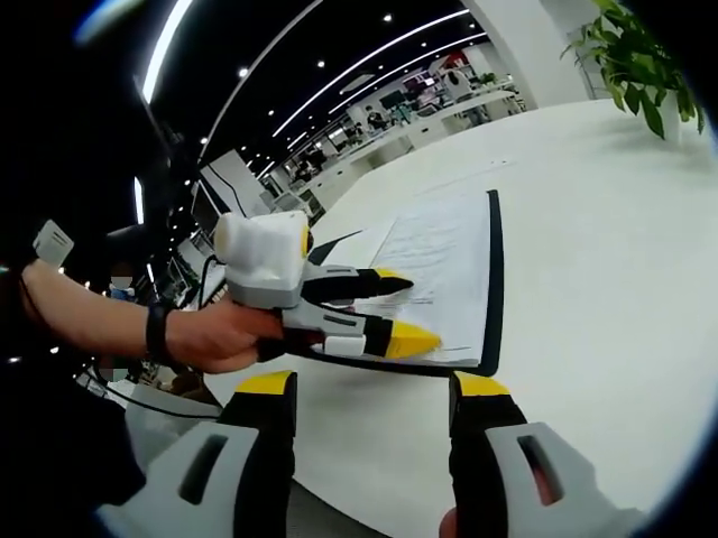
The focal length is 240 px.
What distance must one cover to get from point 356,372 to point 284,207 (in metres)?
3.520

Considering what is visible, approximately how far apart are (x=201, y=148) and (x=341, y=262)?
15.083 feet

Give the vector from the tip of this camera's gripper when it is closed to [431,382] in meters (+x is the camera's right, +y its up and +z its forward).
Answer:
(0.050, -0.031, 0.058)

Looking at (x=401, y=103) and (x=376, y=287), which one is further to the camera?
(x=401, y=103)

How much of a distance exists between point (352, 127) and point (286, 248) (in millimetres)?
6001

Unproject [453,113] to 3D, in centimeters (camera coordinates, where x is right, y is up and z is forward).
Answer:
(86.5, 161.8, 187.2)

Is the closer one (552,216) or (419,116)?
(552,216)

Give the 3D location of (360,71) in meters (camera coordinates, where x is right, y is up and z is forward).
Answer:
(-0.172, 4.998, 4.232)

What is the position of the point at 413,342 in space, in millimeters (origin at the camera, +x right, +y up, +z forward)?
(37, -56, 187)

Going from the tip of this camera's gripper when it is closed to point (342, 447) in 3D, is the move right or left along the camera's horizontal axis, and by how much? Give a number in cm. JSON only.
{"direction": "left", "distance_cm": 2.7}

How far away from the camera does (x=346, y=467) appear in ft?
0.506

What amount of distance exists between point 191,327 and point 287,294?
0.106 meters

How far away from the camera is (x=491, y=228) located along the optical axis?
28.3 centimetres

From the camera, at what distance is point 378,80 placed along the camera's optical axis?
4390 millimetres

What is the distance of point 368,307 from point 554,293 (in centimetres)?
21.4

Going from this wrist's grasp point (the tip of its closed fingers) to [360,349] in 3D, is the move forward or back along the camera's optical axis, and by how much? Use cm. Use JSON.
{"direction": "forward", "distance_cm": 5.3}

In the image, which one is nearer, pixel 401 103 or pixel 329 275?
pixel 329 275

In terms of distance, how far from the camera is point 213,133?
2916 millimetres

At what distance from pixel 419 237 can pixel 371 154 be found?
3037mm

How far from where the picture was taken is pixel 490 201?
330mm

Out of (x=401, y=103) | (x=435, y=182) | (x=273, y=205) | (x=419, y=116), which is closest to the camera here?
(x=435, y=182)

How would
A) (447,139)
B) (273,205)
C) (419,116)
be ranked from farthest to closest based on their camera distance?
1. (273,205)
2. (419,116)
3. (447,139)

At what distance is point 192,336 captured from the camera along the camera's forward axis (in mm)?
166

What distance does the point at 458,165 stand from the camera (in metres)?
0.538

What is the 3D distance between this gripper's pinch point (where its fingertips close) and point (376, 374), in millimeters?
104

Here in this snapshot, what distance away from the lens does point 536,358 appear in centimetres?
14.0

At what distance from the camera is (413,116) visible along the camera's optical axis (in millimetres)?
2750
